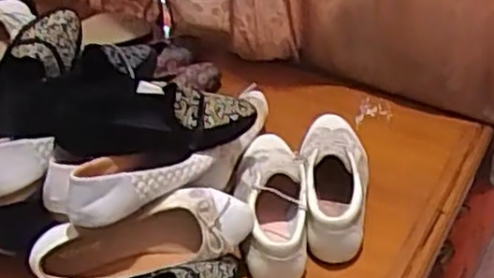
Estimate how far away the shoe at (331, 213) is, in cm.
94.1
